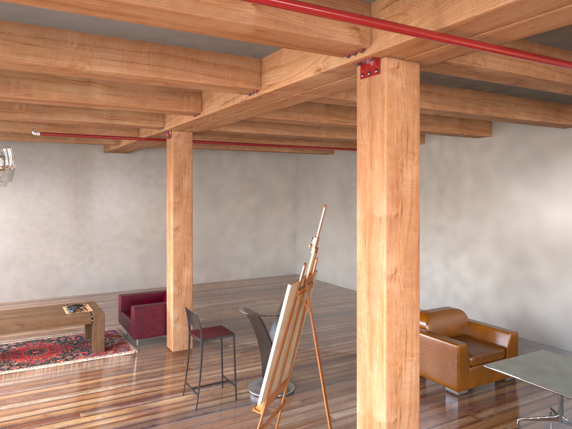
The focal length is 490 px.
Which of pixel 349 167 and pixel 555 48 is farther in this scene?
pixel 349 167

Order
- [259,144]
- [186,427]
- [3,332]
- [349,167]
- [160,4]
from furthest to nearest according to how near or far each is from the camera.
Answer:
[349,167], [259,144], [3,332], [186,427], [160,4]

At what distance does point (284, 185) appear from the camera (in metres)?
13.2

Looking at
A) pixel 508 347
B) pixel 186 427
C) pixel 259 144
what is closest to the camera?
pixel 186 427

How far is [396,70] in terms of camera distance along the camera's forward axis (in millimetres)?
3109

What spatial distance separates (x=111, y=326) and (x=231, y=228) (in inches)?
184

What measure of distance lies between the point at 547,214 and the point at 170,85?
5.82 m

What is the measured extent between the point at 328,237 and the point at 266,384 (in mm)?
8434

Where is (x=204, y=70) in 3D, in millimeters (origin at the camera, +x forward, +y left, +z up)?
(4017, 664, 982)

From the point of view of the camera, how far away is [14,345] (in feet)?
23.4

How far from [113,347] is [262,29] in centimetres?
582

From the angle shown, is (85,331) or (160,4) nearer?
(160,4)

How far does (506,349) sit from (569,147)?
119 inches

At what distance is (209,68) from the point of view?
13.3 ft

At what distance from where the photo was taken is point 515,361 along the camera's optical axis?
16.1 feet

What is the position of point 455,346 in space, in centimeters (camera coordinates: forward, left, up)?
(542, -186, -169)

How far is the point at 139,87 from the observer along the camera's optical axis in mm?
5207

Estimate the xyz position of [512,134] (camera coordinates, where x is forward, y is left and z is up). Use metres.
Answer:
(7.70, -3.52, 0.89)

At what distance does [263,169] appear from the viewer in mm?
12857

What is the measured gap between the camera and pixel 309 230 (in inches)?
504

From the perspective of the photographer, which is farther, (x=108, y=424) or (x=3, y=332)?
(x=3, y=332)

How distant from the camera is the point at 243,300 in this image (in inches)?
398

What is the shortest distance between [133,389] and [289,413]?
1869mm
